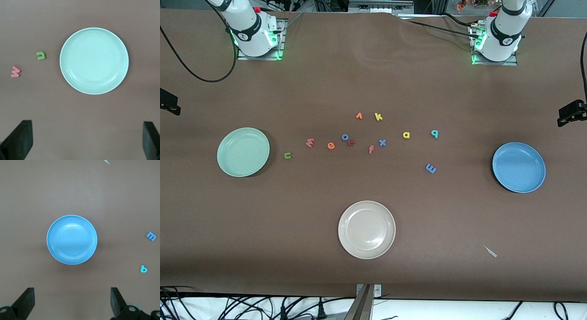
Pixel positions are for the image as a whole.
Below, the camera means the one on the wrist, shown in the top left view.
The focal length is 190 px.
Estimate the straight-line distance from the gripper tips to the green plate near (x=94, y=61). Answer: 39.9 cm
